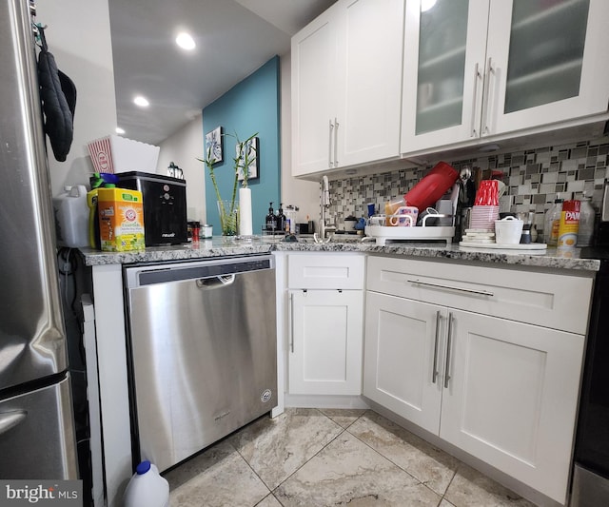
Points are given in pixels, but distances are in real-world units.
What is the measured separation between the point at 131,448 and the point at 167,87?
3.37 m

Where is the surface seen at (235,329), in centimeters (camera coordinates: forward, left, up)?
(111, 29, -32)

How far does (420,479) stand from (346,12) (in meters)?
2.27

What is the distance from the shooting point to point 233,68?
8.30 feet

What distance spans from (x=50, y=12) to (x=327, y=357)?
1.94 metres

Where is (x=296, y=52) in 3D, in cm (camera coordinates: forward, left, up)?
(180, 5, 135)

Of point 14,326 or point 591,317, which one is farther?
point 591,317

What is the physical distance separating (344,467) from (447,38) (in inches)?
74.7

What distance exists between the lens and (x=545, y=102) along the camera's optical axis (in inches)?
39.7

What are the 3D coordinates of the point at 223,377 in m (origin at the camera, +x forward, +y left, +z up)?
(1.08, 0.33, -0.50)

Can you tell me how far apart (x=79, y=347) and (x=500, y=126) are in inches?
77.0

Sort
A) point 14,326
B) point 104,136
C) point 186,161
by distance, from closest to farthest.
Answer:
point 14,326 → point 104,136 → point 186,161

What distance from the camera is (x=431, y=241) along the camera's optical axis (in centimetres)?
132

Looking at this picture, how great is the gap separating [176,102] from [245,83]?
1.18 meters

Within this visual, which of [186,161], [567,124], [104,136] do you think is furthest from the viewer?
[186,161]

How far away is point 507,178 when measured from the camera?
1.33 metres

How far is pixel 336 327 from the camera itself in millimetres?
1339

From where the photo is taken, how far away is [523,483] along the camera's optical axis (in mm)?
917

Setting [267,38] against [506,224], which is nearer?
[506,224]

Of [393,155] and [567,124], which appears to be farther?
[393,155]

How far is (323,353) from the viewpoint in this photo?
136cm

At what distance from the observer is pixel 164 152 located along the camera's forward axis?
4.87m

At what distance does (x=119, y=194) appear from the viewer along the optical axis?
2.78ft
